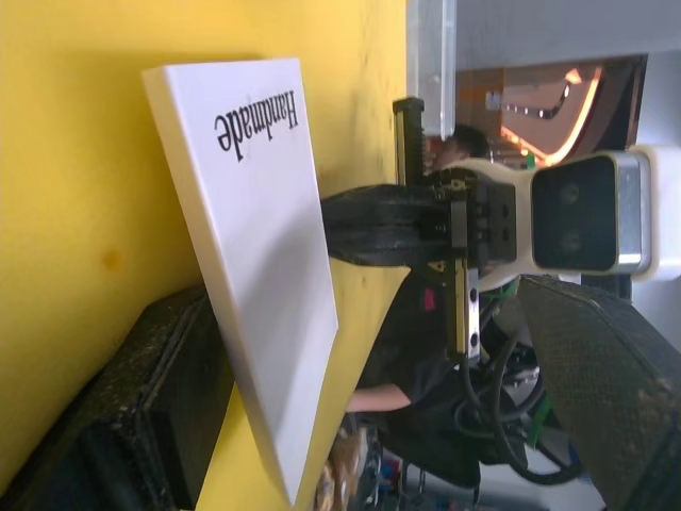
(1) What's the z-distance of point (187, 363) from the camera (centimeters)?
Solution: roughly 6.5cm
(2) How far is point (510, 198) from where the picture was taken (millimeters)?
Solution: roughly 176mm
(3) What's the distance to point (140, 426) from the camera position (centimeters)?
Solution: roughly 5.8cm
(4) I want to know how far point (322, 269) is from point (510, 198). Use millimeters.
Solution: roughly 95mm
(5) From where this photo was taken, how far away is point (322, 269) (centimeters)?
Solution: roughly 12.8cm
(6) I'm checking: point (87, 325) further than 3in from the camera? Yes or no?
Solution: no
